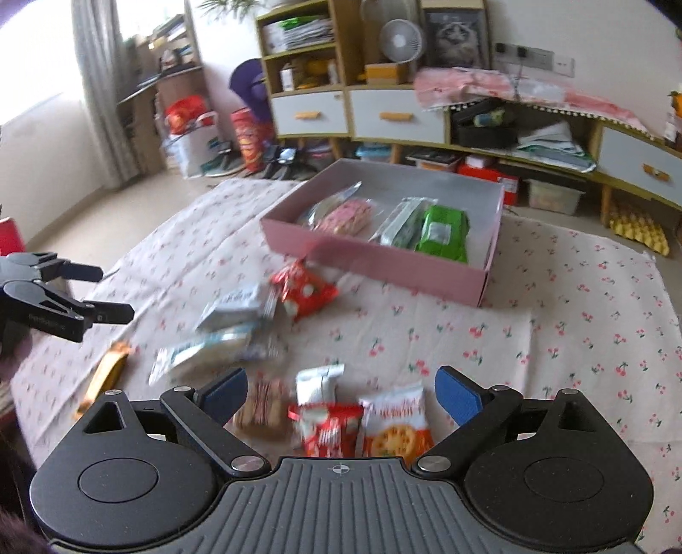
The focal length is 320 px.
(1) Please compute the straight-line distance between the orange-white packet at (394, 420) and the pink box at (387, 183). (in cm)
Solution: It comes to 35.6cm.
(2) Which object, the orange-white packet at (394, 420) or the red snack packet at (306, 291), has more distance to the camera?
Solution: The red snack packet is further away.
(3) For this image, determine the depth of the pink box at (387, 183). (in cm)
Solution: That's 45.4cm.
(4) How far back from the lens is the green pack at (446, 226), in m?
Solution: It's 0.301m away.
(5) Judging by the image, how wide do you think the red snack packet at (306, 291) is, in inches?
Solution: Around 1.6in across.
